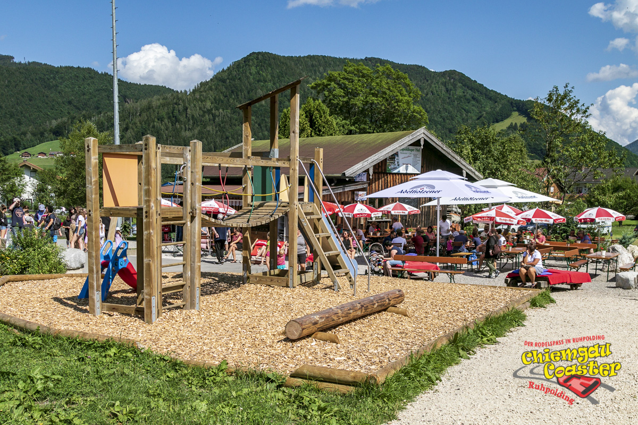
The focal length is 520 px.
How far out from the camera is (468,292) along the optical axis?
404 inches

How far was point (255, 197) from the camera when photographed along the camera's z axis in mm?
11352

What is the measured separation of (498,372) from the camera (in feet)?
19.0

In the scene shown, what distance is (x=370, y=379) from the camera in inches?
195

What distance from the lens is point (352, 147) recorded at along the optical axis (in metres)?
24.9

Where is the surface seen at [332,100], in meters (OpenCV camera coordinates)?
(1.26, -10.87, 50.41)

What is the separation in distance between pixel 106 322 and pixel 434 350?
4579 mm

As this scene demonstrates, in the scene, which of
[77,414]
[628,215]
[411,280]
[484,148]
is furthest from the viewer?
[628,215]

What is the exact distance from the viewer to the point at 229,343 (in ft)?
21.0

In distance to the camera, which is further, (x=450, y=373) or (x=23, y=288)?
(x=23, y=288)

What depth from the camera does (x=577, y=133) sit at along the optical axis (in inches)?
1288

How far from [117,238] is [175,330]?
11.4 metres

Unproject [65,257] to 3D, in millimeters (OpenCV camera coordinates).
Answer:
(-6360, 1128, 13031)

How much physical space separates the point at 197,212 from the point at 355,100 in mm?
42923

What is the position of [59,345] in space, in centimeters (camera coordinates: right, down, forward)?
(-308, 158, 616)

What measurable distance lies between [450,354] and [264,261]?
9.13m

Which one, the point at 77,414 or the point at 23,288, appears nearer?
the point at 77,414

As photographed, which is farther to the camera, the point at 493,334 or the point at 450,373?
the point at 493,334

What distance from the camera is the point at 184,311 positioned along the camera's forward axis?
7895 mm

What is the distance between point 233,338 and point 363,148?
18.3 metres

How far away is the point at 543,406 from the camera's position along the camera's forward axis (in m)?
4.80

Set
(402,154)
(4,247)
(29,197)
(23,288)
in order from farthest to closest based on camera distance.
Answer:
(29,197) → (402,154) → (4,247) → (23,288)

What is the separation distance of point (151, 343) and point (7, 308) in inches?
127
